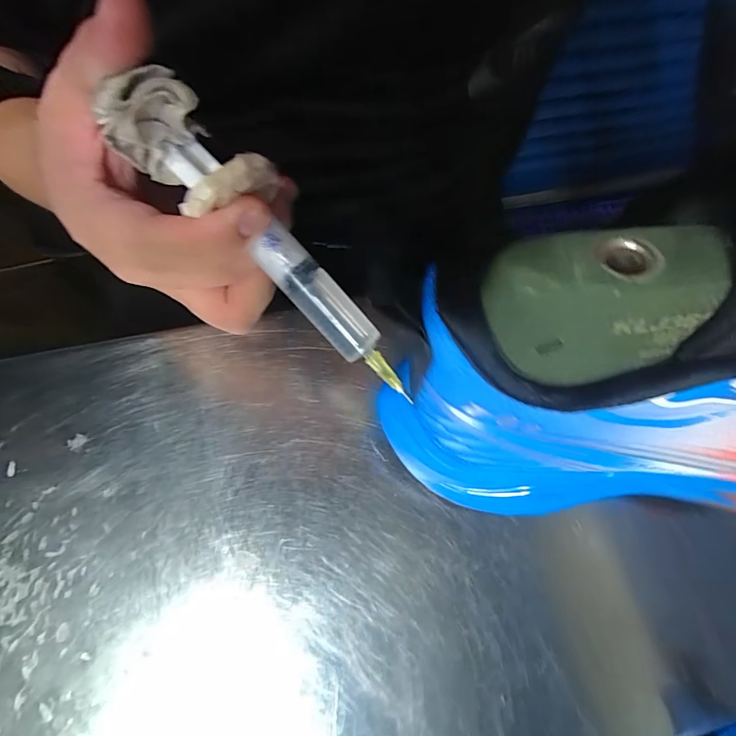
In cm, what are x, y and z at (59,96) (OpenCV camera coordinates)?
(-10.9, -9.6, 15.1)

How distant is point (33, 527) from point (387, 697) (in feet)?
0.562

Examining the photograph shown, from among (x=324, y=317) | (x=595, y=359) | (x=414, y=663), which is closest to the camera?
(x=595, y=359)

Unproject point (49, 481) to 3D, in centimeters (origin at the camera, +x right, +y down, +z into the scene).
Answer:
(-14.8, 5.3, 19.8)

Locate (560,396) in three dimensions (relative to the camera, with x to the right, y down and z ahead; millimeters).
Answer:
(61, 9, 135)

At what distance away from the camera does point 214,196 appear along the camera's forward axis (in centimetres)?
13.0

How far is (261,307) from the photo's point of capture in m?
0.192

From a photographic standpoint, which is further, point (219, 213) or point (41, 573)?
point (41, 573)

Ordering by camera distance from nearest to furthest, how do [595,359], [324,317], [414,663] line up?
[595,359], [324,317], [414,663]

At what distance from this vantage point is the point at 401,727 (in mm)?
174

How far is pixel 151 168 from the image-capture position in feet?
0.498

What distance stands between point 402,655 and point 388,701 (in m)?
0.017

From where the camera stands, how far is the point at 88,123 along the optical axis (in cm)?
14.9

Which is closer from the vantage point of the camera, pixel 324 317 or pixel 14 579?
pixel 324 317

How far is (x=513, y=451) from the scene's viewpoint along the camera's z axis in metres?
0.151

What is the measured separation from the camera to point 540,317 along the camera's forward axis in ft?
0.407

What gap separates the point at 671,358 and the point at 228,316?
0.166 metres

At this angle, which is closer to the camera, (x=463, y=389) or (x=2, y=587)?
(x=463, y=389)

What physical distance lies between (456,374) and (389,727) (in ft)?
0.498

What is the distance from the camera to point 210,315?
18.7 centimetres

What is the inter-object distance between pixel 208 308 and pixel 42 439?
10.8 centimetres

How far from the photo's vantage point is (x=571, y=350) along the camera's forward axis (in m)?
0.131

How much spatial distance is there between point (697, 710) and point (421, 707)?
17.0 cm
